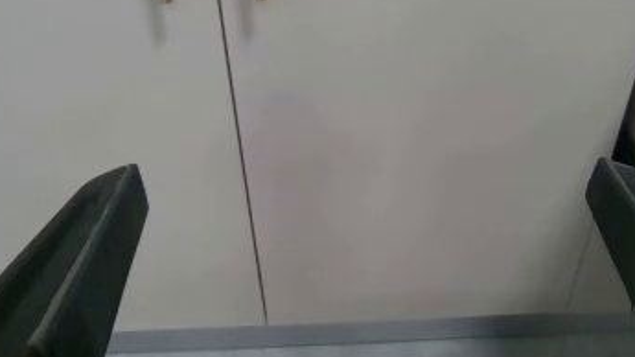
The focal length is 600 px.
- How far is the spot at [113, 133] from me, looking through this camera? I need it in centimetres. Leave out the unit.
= 63.5
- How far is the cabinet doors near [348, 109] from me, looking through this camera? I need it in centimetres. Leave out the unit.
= 62.9
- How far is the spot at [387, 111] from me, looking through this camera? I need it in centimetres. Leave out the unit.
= 63.3
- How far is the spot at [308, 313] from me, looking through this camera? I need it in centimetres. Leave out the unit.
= 82.4
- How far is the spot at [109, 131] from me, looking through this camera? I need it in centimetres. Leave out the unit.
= 63.5
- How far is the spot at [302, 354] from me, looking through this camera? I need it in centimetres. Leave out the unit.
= 93.6
